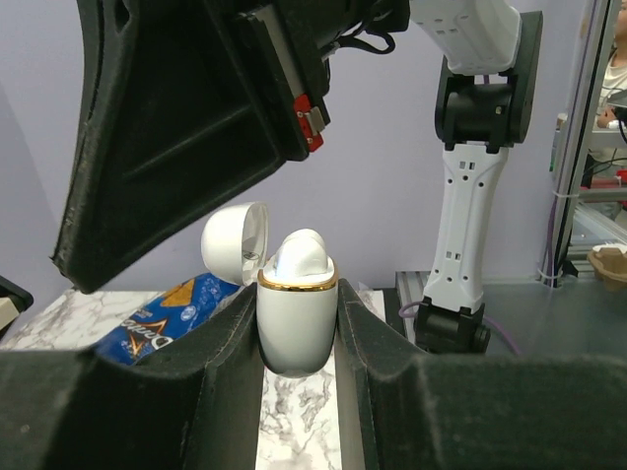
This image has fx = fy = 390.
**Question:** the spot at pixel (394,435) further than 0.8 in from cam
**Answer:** Yep.

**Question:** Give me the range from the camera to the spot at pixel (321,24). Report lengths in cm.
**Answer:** Close to 15.0 cm.

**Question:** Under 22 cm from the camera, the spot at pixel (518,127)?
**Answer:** Nope.

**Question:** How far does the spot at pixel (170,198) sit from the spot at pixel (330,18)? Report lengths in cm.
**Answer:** I get 9.4 cm.

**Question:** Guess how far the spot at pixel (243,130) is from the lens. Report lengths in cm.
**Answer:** Approximately 13.9 cm.

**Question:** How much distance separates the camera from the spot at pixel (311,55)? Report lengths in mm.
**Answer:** Roughly 130 mm.

